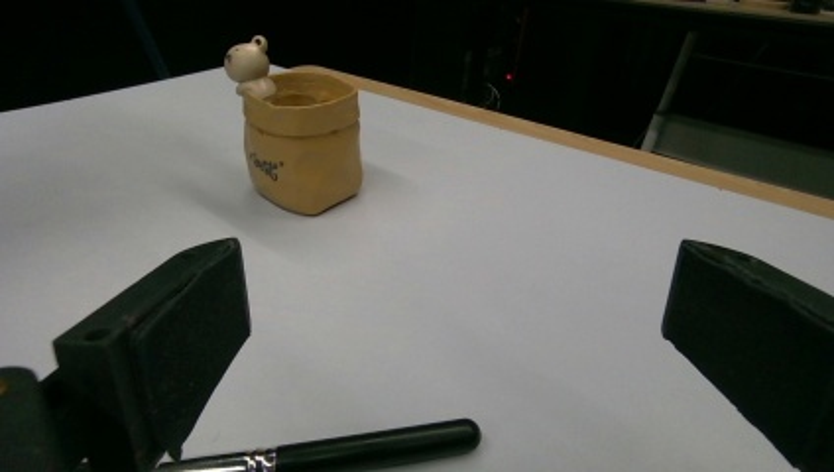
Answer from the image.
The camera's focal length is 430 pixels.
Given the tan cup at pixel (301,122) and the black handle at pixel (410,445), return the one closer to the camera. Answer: The black handle
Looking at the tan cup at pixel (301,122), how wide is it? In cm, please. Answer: Roughly 7.6 centimetres
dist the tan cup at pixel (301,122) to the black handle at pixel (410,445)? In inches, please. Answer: Roughly 7.4 inches
